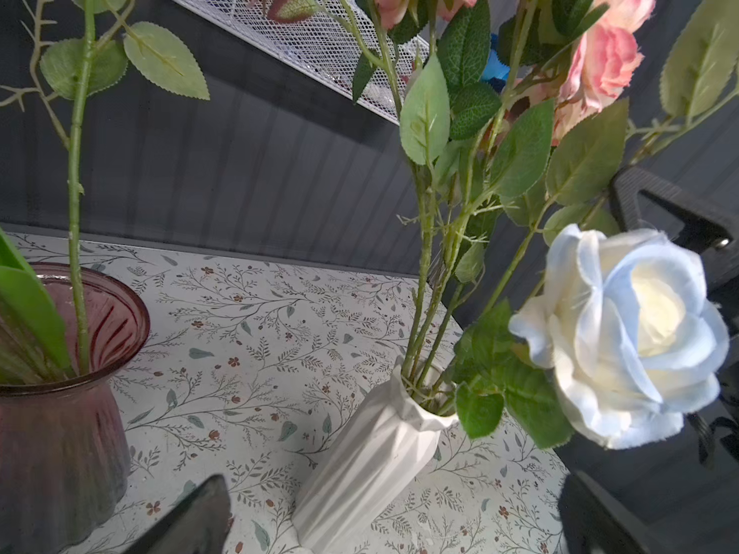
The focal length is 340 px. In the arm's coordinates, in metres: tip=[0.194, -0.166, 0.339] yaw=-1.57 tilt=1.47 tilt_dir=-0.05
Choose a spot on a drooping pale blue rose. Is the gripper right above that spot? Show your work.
Drooping pale blue rose: at (622, 323)
Going straight down, the gripper lands: below the image
Offset right in the image ≈ 0.056 m
Offset up in the image ≈ 0.038 m
Image right, in the arm's axes = (cos(yaw), sin(yaw)) = (cos(-1.57), sin(-1.57)) = (0.001, -1.000)
Image up, in the arm's axes = (-sin(yaw), cos(yaw)) = (1.000, 0.001)
Move = offset right × image right + offset up × image up = 0.056 × (0.001, -1.000) + 0.038 × (1.000, 0.001) = (0.038, -0.056) m
Goal = tip + move = (0.194, -0.166) + (0.038, -0.056) = (0.232, -0.222) m
Distance to move = √(0.038² + (-0.056)²) = 0.068 m
Lined up (within 0.02 m)? 0.068 ≥ 0.02, so no
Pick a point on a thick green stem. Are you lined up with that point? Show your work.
Thick green stem: at (86, 71)
Going straight down, the gripper lands: below the image
Offset right in the image ≈ -0.206 m
Offset up in the image ≈ 0.194 m
Image right, in the arm's axes = (cos(yaw), sin(yaw)) = (cos(-1.57), sin(-1.57)) = (0.001, -1.000)
Image up, in the arm's axes = (-sin(yaw), cos(yaw)) = (1.000, 0.001)
Move = offset right × image right + offset up × image up = -0.206 × (0.001, -1.000) + 0.194 × (1.000, 0.001) = (0.194, 0.206) m
Goal = tip + move = (0.194, -0.166) + (0.194, 0.206) = (0.388, 0.040) m
Distance to move = √(0.194² + 0.206²) = 0.283 m
Lined up (within 0.02 m)? 0.283 ≥ 0.02, so no
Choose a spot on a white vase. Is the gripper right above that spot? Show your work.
White vase: at (385, 444)
Going straight down, the gripper lands: below the image
Offset right in the image ≈ 0.068 m
Offset up in the image ≈ 0.124 m
Image right, in the arm's axes = (cos(yaw), sin(yaw)) = (cos(-1.57), sin(-1.57)) = (0.001, -1.000)
Image up, in the arm's axes = (-sin(yaw), cos(yaw)) = (1.000, 0.001)
Move = offset right × image right + offset up × image up = 0.068 × (0.001, -1.000) + 0.124 × (1.000, 0.001) = (0.124, -0.068) m
Goal = tip + move = (0.194, -0.166) + (0.124, -0.068) = (0.318, -0.234) m
Distance to move = √(0.124² + (-0.068)²) = 0.141 m
Lined up (within 0.02 m)? 0.141 ≥ 0.02, so no
